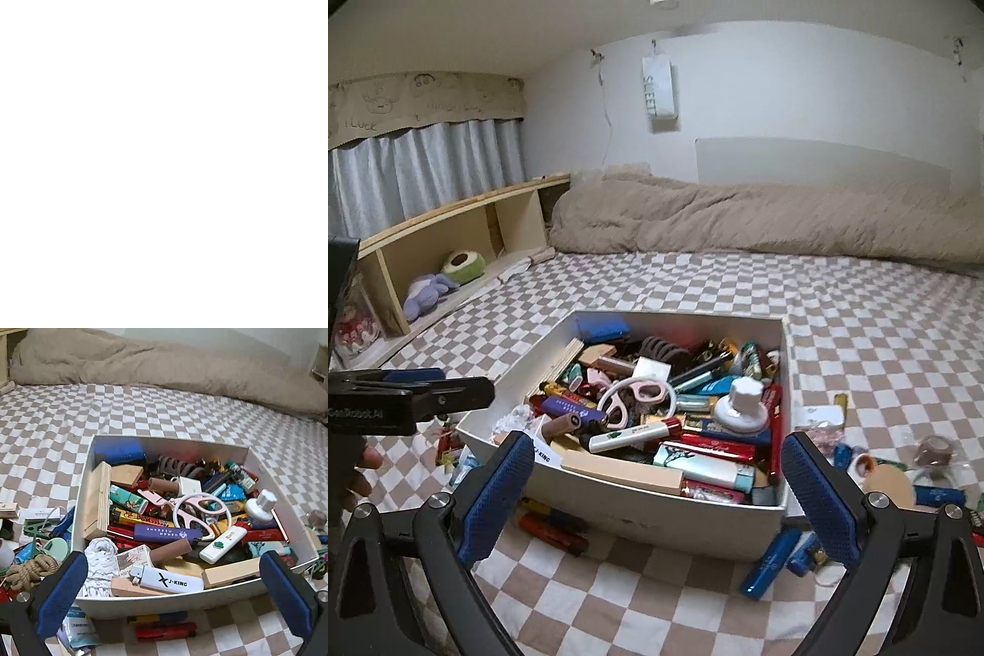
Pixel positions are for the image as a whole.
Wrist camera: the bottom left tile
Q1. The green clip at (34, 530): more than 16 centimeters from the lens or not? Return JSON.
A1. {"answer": true}

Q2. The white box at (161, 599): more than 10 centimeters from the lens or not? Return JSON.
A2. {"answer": true}

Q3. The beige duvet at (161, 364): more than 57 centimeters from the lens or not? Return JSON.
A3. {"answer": true}

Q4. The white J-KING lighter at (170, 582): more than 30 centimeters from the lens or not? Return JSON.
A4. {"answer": false}

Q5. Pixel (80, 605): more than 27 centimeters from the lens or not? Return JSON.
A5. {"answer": false}

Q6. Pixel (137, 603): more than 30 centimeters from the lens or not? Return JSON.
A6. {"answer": false}

